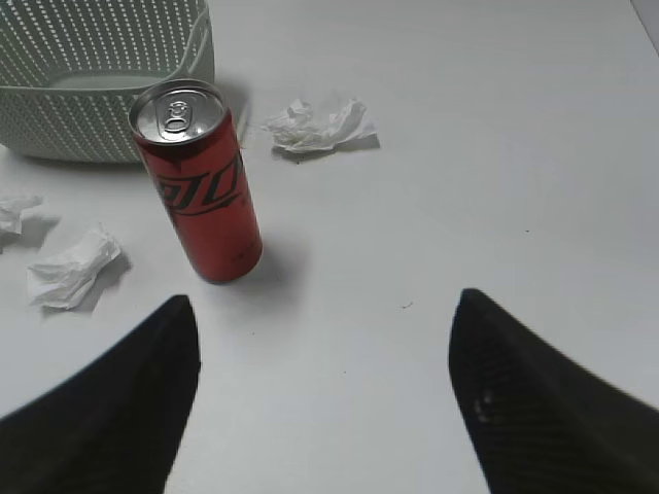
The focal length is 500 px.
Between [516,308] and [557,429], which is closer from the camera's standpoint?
[557,429]

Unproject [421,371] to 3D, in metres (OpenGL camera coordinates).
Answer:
(0.060, -0.096, -0.339)

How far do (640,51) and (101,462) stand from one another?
2.067ft

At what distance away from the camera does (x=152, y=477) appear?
9.3 centimetres

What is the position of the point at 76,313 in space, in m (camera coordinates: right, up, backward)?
(-0.188, -0.063, -0.376)

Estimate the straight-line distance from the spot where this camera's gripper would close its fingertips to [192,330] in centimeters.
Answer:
3.1

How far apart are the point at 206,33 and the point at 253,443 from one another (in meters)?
0.337

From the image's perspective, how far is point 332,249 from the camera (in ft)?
1.317

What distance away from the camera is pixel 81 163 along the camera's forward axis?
47.3cm

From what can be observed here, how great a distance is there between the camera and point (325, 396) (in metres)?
0.331

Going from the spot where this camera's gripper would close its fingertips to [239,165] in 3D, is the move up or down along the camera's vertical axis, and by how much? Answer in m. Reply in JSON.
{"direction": "up", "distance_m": 0.065}

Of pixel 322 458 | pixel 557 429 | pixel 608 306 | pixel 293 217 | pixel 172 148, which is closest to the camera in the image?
pixel 557 429

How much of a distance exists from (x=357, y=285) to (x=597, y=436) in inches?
12.42

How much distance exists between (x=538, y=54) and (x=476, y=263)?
11.30 inches

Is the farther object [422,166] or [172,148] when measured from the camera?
[422,166]

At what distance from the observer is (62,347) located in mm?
360

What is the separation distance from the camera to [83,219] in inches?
16.96

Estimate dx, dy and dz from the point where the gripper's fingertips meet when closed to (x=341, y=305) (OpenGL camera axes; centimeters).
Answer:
(0.8, -3.1, -25.0)

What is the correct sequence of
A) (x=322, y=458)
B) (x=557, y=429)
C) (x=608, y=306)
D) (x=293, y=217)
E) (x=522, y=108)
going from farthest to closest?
(x=522, y=108), (x=293, y=217), (x=608, y=306), (x=322, y=458), (x=557, y=429)

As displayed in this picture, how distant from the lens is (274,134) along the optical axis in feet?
1.463

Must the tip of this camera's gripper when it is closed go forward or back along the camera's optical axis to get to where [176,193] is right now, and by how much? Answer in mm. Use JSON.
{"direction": "forward", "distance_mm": 182}

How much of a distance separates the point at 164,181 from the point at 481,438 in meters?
0.242

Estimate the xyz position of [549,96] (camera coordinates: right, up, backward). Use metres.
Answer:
(0.215, 0.130, -0.502)

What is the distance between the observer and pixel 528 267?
1.261 feet

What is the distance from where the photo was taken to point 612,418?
0.231 ft

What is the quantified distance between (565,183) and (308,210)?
220 millimetres

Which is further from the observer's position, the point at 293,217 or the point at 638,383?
the point at 293,217
